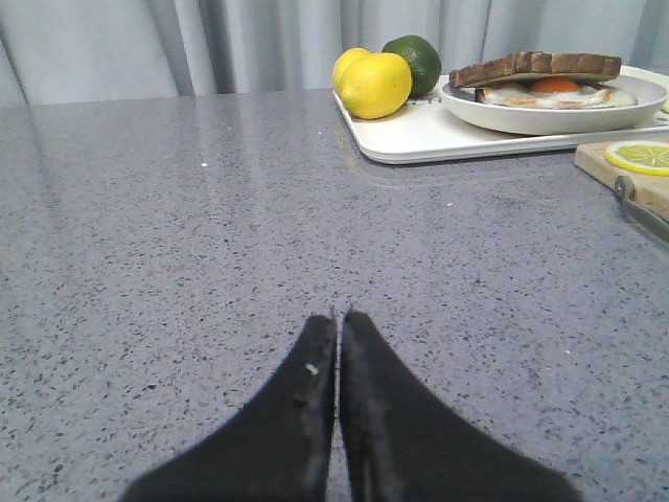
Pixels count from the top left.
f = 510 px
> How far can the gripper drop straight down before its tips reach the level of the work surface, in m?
0.066
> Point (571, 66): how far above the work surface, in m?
0.052
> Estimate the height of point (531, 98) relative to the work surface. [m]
0.029
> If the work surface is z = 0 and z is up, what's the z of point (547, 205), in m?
0.000
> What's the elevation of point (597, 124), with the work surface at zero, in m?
0.021
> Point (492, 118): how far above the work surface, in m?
0.022
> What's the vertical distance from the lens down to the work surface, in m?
0.150
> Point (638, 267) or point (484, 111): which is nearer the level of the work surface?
point (638, 267)
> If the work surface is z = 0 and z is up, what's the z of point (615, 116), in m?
0.027
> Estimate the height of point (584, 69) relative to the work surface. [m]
0.049
